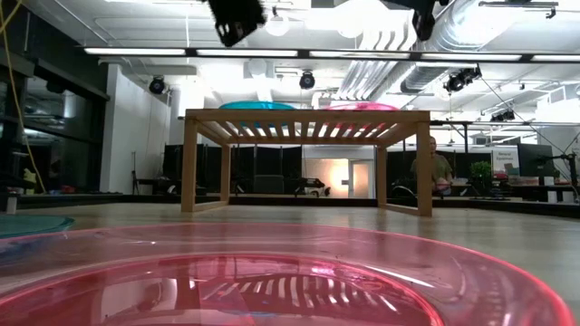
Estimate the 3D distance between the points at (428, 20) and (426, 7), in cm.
2.3
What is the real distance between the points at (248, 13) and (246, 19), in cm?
0.8
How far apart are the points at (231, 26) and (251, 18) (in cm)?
10.4
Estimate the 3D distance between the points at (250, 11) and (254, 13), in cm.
0.6
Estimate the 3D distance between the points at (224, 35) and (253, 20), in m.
0.087
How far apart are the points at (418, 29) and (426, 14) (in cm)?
3.3
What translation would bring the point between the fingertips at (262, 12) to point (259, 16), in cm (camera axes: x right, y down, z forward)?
-0.4, 0.2, 0.6
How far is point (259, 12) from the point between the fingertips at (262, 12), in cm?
1.0
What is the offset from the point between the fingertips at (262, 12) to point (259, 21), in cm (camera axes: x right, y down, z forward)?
-0.4, 0.7, 0.7
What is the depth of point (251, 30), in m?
0.423
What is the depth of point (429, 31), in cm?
49.1
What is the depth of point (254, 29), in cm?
42.5
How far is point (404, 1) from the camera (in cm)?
45.2
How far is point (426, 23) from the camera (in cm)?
48.1
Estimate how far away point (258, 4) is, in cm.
30.6
